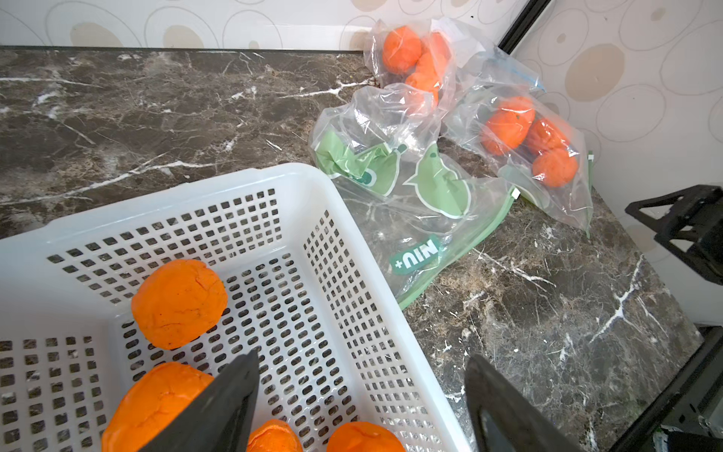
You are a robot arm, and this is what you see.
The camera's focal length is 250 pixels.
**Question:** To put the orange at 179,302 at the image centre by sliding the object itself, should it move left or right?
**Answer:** Right.

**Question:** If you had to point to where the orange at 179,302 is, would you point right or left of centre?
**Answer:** Left.

